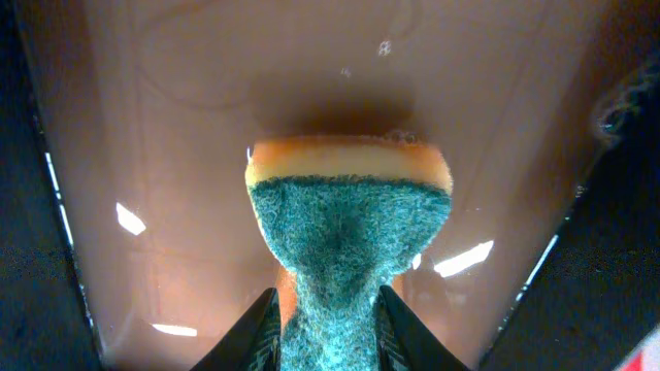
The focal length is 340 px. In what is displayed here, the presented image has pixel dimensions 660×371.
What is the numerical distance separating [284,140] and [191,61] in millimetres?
33

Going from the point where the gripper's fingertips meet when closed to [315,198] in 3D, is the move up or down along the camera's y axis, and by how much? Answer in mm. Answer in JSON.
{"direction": "up", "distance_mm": 31}

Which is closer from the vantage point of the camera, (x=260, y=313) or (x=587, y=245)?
(x=260, y=313)

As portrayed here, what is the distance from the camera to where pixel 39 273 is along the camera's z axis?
4.41 inches

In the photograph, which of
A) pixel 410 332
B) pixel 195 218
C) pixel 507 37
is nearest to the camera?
pixel 410 332

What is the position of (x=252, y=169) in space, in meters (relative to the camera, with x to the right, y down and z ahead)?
(-0.019, -0.004, 0.083)

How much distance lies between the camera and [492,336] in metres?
0.142

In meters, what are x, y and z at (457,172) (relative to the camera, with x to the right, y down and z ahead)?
(0.040, -0.004, 0.106)

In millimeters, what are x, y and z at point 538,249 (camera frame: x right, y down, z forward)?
(75, 23, 120)

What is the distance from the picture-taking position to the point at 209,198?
112mm

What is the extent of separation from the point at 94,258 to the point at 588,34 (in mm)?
175

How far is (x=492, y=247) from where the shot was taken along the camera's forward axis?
12.0 centimetres

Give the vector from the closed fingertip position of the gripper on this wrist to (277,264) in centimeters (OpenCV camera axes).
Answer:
(-1.9, -0.5, 3.0)

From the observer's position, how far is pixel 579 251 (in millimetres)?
108

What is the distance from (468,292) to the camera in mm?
130

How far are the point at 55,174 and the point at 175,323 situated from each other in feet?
0.245

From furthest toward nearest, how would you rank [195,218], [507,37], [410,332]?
[195,218] > [507,37] > [410,332]

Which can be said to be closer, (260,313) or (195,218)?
(260,313)

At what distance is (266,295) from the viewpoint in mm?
86

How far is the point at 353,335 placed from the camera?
0.098 m

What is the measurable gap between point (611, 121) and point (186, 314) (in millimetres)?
166

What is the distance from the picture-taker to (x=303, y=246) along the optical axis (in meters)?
0.083

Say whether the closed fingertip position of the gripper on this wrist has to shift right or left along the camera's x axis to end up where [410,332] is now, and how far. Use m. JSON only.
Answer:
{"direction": "right", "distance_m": 0.017}

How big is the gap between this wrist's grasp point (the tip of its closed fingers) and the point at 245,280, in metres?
0.047

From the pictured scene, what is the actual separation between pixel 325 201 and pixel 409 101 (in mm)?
41

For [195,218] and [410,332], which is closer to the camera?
[410,332]

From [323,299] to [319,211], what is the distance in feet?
0.089
